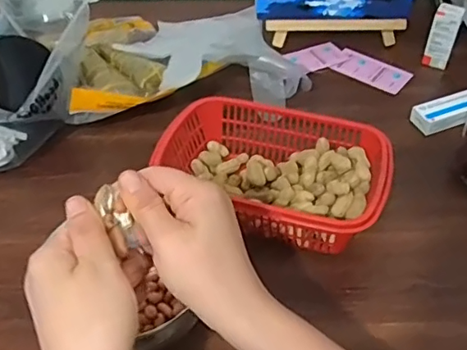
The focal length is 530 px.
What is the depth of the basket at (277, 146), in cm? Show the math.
Edges: (155, 144), (389, 197)
Actual size ≈ 22.1 cm
Size in the image = √((389 - 155)² + (197 - 144)²) = 240 px
Distance from the camera = focal length × actual size / size in the image = 530 × 22.1 / 240 = 48.8 cm
